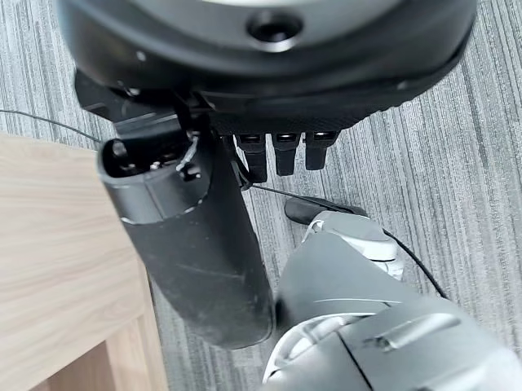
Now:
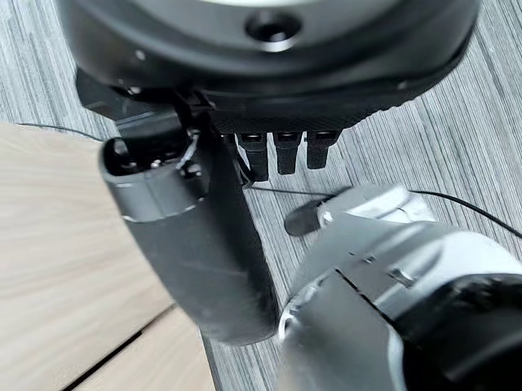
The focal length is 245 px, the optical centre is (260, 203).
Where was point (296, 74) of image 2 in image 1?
on the gripper
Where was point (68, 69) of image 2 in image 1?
[70, 66]
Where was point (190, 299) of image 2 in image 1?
on the gripper
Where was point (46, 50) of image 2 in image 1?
[50, 42]
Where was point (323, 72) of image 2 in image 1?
on the gripper
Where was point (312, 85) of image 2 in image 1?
on the gripper
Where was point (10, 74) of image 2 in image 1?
[11, 59]
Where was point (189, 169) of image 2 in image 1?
on the gripper
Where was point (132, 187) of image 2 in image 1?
on the gripper
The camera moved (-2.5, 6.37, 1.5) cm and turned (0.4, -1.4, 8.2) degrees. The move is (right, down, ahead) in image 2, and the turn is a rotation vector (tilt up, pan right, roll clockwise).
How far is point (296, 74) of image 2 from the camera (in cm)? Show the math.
Same point in image 1: it moves with the camera, so can't triangulate
Depth by eye ≈ 4.8 cm
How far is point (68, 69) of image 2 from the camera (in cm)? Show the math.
Same point in image 1: (70, 66)
Lens distortion: small
Without the rotation = (70, 66) rotated by (-0.4, 1.4, -8.2) degrees = (63, 98)
Parallax in y = 98 − 69 = 29 px
Pixels from centre = 98 − 203 = -105 px
Depth = (focal length × move down − pixels from centre × move ahead) / parallax = (245 × 6.37 − (-105) × 1.5) / 29 = (1560.65 − (-157.5)) / 29 = 1718.15 / 29 = 59.2 cm
